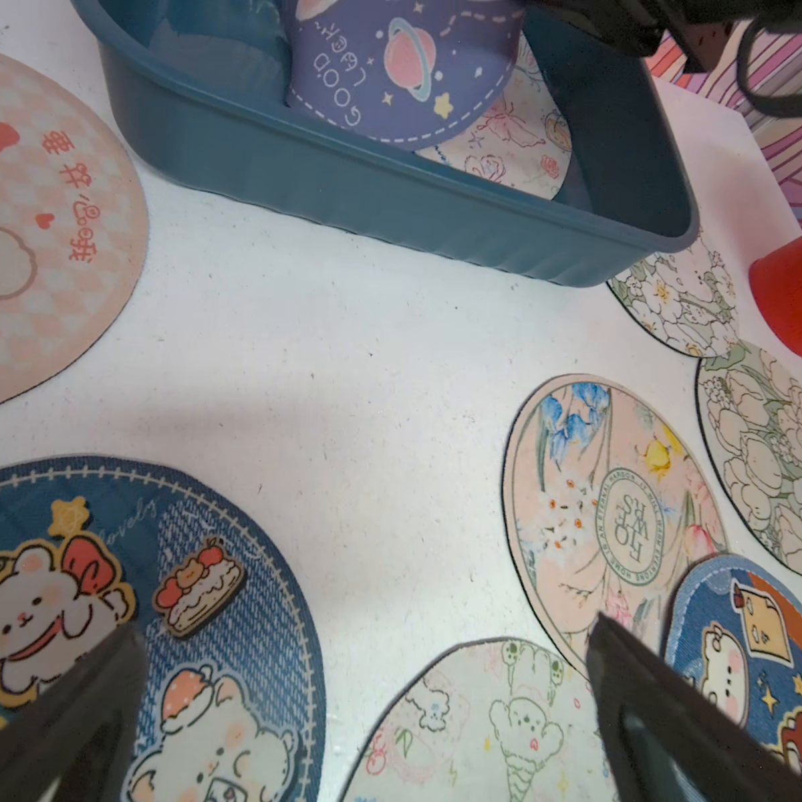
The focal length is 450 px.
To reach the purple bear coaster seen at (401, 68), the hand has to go right.
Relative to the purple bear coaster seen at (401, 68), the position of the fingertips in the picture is lower.
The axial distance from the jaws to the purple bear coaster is 25.6 cm.
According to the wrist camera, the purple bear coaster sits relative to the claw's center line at 12.9 cm up.
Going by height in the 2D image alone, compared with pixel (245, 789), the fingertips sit higher.
